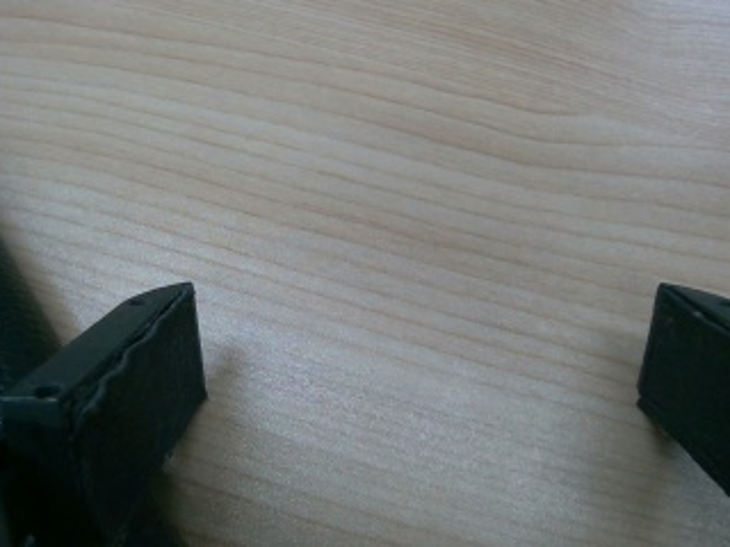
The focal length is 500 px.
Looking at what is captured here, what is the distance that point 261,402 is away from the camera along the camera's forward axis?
9.7cm

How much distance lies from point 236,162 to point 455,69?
0.219 ft

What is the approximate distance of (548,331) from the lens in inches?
4.02

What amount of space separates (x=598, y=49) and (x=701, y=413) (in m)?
0.113

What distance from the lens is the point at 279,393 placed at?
0.098 meters

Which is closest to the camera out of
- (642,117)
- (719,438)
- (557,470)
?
(719,438)

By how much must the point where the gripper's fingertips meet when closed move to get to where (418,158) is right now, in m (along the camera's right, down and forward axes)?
(0.002, -0.035, 0.012)

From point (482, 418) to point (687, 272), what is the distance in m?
0.058

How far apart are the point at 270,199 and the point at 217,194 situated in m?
0.013

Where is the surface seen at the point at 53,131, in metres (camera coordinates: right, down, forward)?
(-0.082, -0.038, 0.132)

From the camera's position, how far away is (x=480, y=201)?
118mm

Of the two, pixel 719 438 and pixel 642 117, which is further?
pixel 642 117

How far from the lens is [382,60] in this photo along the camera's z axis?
0.142 meters

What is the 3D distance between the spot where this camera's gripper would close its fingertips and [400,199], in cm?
2.5

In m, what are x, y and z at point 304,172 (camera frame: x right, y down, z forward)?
(-0.015, -0.025, 0.124)

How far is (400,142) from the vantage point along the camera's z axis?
12.7 centimetres

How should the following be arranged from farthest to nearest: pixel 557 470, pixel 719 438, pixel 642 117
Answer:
pixel 642 117
pixel 557 470
pixel 719 438

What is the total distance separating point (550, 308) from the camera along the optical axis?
0.104 m

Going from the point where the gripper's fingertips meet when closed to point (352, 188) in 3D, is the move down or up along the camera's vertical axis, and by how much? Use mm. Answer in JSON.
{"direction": "up", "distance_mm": 27}

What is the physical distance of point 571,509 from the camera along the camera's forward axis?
86 millimetres

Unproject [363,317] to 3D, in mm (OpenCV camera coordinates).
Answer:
(0, 9, 105)

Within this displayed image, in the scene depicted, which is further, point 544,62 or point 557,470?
point 544,62

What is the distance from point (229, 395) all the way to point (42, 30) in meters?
0.132

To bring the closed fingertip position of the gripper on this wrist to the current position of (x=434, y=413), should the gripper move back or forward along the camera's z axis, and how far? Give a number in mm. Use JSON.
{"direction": "back", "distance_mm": 17}

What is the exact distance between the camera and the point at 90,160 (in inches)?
5.02
